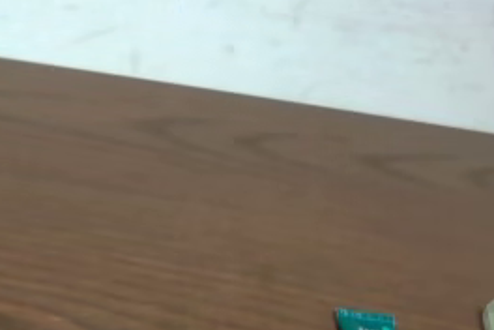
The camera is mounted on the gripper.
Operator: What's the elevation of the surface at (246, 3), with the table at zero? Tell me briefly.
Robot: Its height is 88 mm.
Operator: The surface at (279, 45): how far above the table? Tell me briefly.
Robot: Its height is 55 mm.
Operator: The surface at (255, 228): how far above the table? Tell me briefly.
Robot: It's 0 mm up.
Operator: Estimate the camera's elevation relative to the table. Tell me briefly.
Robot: The camera is at 241 mm.
